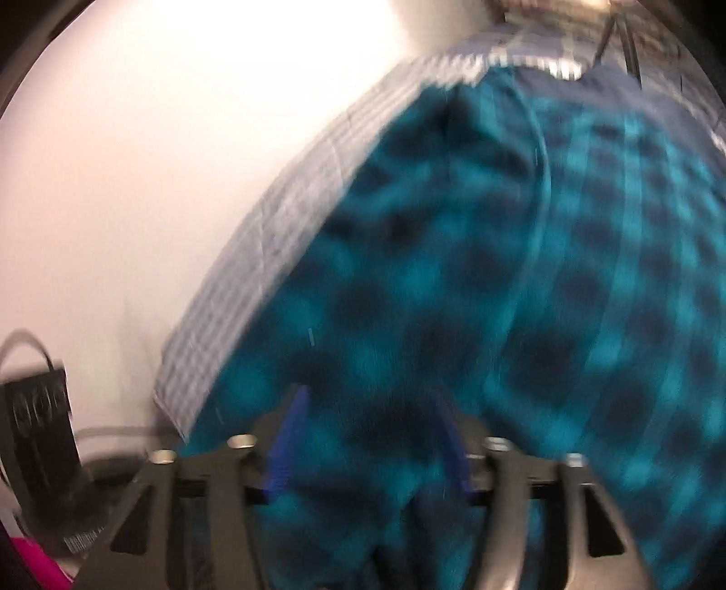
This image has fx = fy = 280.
> Tell me the distance from the viewpoint to pixel column 434, row 188.
209 mm
> Which one is more in the foreground, pixel column 527, row 352 or pixel column 190, row 165?
pixel column 527, row 352
> Measure pixel column 434, row 188 to pixel column 596, row 230, straight line.
136 mm
> does pixel column 572, row 326 sit closer to the lens than pixel column 196, row 200 does
Return a boolean.
true
> Depth to pixel column 596, row 230, please.
144 mm
